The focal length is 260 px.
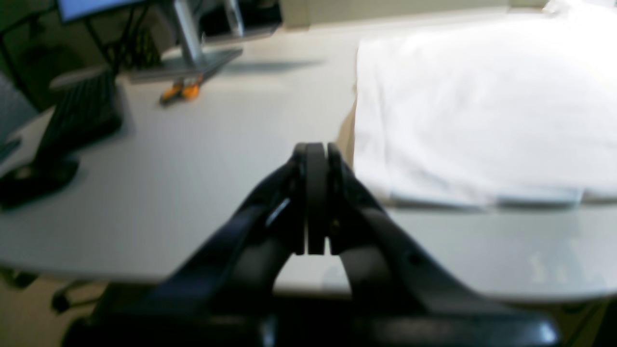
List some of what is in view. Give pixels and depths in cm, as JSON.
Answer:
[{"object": "black keyboard", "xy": [82, 116], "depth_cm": 45.2}, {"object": "monitor stand", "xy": [192, 48], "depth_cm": 64.5}]

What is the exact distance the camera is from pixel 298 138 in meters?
0.347

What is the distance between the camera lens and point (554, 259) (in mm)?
163

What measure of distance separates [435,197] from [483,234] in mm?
43

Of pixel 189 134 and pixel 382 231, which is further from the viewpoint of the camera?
pixel 189 134

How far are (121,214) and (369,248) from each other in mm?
302

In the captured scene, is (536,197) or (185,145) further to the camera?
(185,145)

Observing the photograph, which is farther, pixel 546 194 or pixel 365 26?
pixel 365 26

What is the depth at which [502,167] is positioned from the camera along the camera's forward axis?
0.763 feet

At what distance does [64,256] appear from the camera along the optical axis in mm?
241

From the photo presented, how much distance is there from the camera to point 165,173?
33.1 cm

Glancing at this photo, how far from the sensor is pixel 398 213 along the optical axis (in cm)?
21.6

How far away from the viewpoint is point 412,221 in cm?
20.6

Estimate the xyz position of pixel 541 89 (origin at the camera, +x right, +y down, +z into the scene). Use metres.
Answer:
(0.303, -0.115, 0.344)

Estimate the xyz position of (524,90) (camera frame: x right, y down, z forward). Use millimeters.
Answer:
(284, -115, 350)

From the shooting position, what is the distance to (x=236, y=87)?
0.542m

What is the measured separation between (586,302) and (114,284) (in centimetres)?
31.8

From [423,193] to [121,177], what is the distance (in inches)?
14.21
